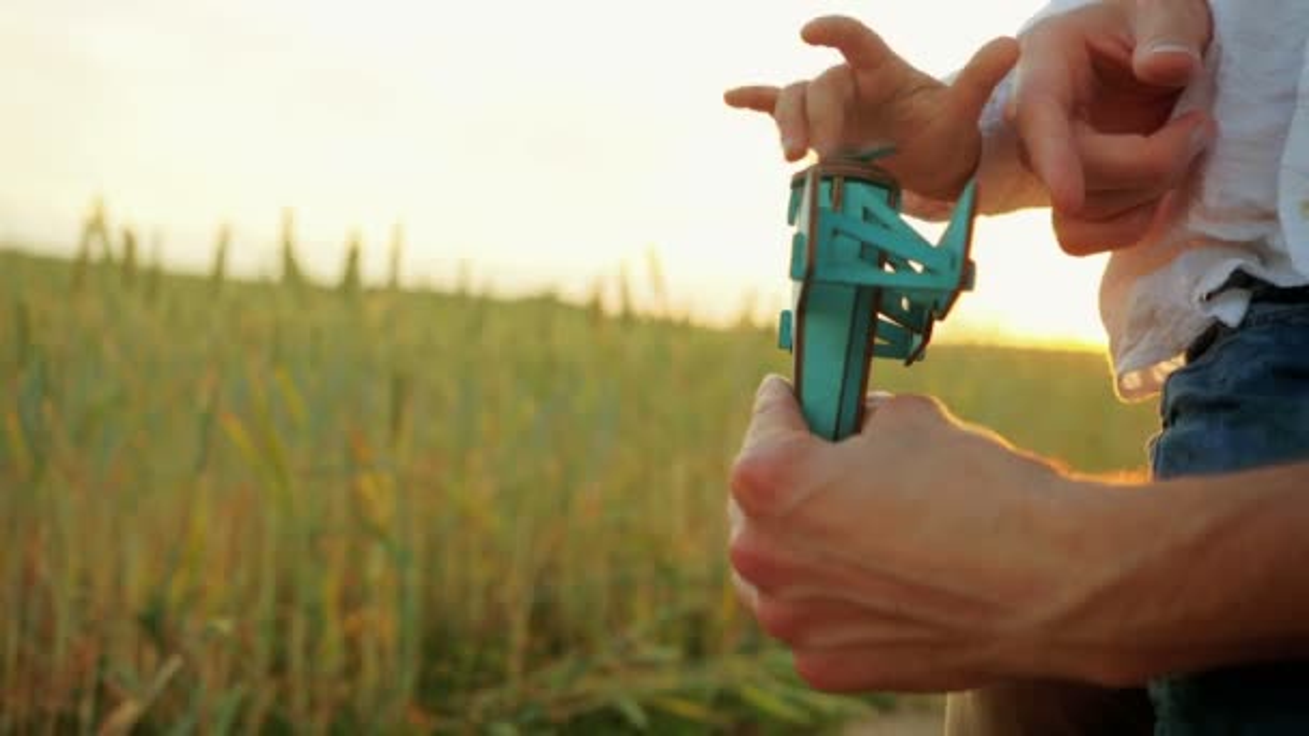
Q1. camera to the blue toy airplane distance pls
Roughly is fine.
A1. About 55 cm.

